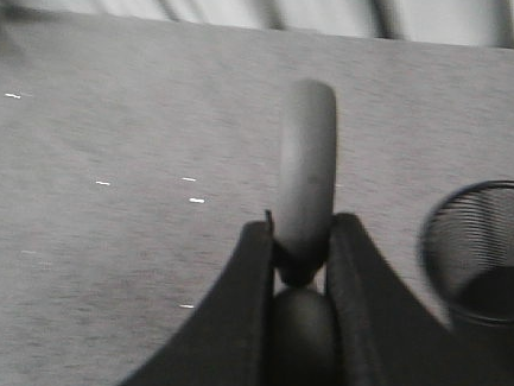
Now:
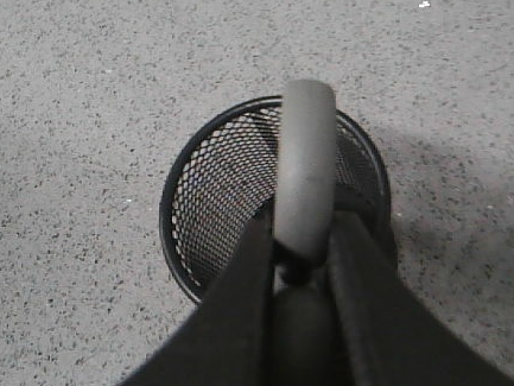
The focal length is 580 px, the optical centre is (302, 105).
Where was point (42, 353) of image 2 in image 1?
out of view
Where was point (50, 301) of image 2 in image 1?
hidden
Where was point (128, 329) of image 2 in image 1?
hidden
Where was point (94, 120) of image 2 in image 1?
hidden
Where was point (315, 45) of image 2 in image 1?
[503, 169]
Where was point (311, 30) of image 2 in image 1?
[499, 158]
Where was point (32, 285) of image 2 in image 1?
hidden
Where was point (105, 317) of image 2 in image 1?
hidden
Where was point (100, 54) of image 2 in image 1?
hidden
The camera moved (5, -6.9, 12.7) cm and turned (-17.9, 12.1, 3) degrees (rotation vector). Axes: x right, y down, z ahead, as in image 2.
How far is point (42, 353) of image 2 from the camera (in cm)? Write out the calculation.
Same point in image 1: out of view, so can't triangulate
Depth: about 30.6 cm
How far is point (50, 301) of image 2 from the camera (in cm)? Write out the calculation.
Same point in image 1: hidden, so can't triangulate
Depth: about 31.9 cm
